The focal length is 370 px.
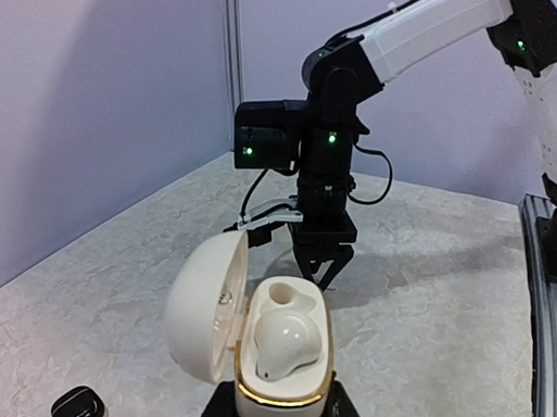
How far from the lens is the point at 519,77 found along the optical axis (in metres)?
0.371

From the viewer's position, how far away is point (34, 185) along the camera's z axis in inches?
20.19

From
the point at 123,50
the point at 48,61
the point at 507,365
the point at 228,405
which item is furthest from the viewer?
the point at 123,50

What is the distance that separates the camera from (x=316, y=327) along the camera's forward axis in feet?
0.273

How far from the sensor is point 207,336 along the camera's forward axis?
0.228 feet

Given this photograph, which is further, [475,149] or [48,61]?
[475,149]

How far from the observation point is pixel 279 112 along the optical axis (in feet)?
1.163

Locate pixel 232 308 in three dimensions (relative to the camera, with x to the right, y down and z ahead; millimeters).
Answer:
(-11, 24, 85)

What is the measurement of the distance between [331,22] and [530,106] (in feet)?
1.653

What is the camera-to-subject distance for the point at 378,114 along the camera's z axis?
31.08 inches

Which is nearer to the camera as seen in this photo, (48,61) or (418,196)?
(48,61)

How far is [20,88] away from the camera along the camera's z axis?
0.451m

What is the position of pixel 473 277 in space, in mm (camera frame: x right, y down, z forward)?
(276, 98, 467)

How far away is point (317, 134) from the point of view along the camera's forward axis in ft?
1.150

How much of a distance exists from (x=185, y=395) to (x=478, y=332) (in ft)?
1.096

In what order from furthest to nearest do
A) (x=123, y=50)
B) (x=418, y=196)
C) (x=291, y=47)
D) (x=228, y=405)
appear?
(x=291, y=47), (x=418, y=196), (x=123, y=50), (x=228, y=405)

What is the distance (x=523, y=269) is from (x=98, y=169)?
739mm

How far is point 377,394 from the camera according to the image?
0.320 m

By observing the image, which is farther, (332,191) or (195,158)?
(195,158)

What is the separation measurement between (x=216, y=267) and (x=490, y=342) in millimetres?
406

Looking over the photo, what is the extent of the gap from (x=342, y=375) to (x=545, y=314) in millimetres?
288

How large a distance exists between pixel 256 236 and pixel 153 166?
43.3 cm

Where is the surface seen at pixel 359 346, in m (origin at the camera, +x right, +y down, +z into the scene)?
(0.089, 0.151, 0.379)
